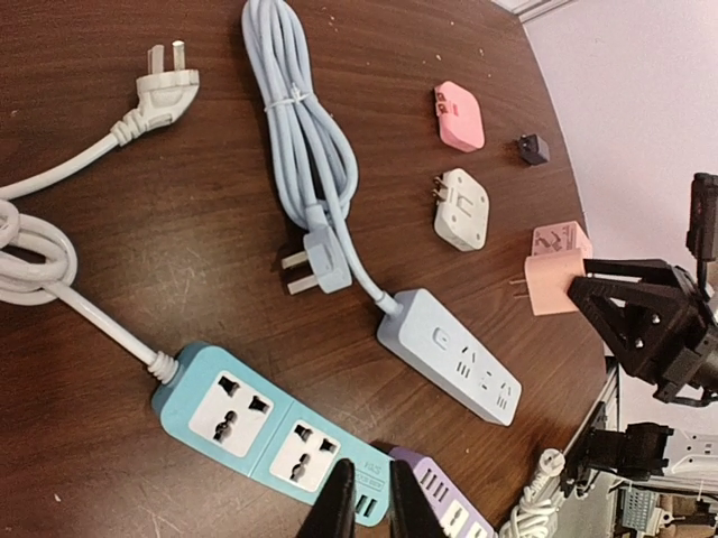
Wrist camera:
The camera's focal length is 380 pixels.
**Starting at the pink cube adapter at (457,107) in the picture, which direction, right or left, leads horizontally to the light blue power strip at (218,406)? Answer in JSON.**
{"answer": "left"}

**In the camera's view, shifting the gripper which way, left or right, would narrow the sideways gap to the light blue power strip at (218,406)? Answer in JSON.**
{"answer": "left"}

